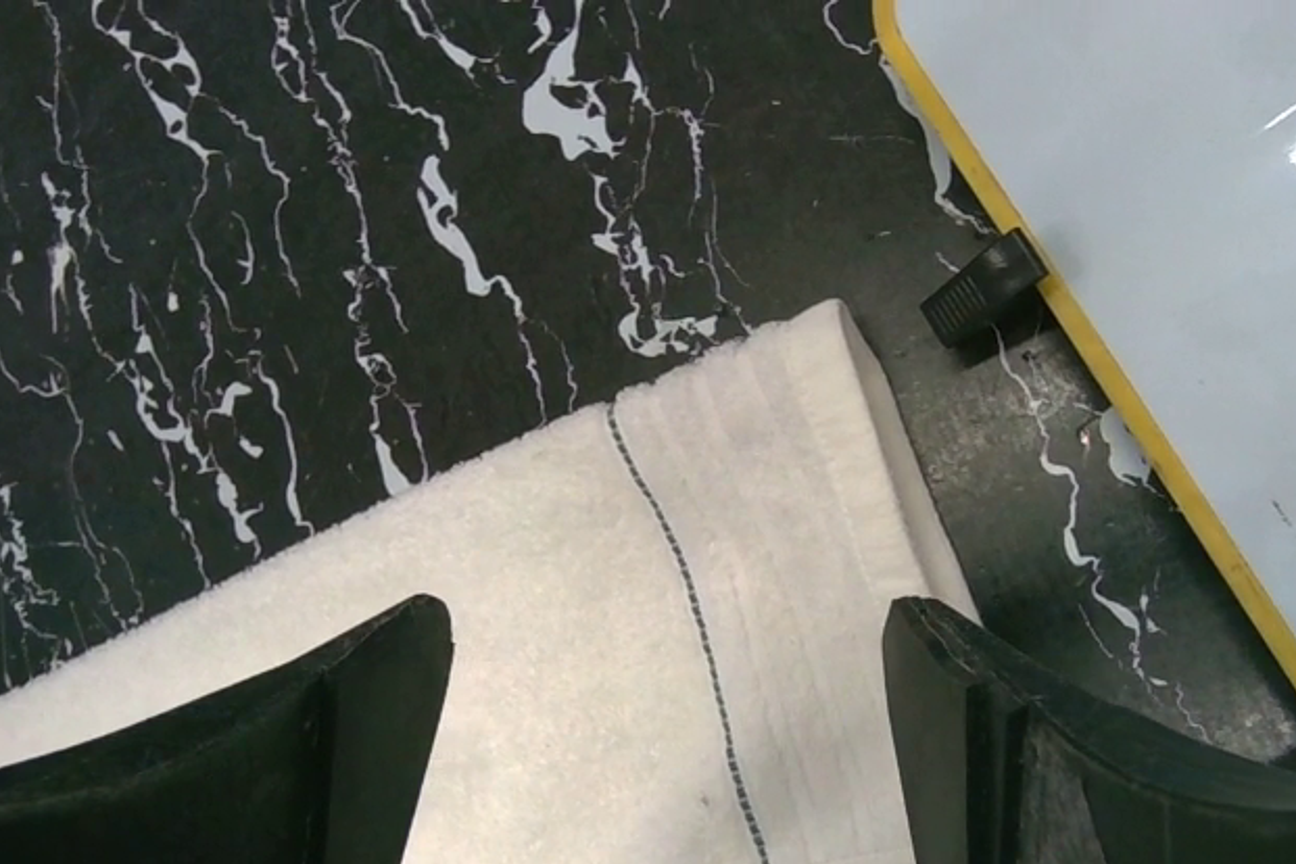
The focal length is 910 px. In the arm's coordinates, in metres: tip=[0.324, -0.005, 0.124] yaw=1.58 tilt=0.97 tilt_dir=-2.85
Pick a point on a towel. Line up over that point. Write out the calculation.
Towel: at (666, 554)
Where the gripper would land: (818, 584)
Gap right in the image ≈ -0.046 m
Gap up in the image ≈ 0.007 m
Image right, in the arm's axes = (cos(yaw), sin(yaw)) = (cos(1.58), sin(1.58)) = (-0.009, 1.000)
Image up, in the arm's axes = (-sin(yaw), cos(yaw)) = (-1.000, -0.009)
Move = gap right * image right + gap up * image up = -0.046 * (-0.009, 1.000) + 0.007 * (-1.000, -0.009) = (-0.007, -0.046) m
Goal = tip + move = (0.324, -0.005) + (-0.007, -0.046) = (0.317, -0.051) m
Distance to move = sqrt((-0.007)^2 + (-0.046)^2) = 0.047 m
Lined up before moving (within 0.02 m)? 0.047 >= 0.02, so no
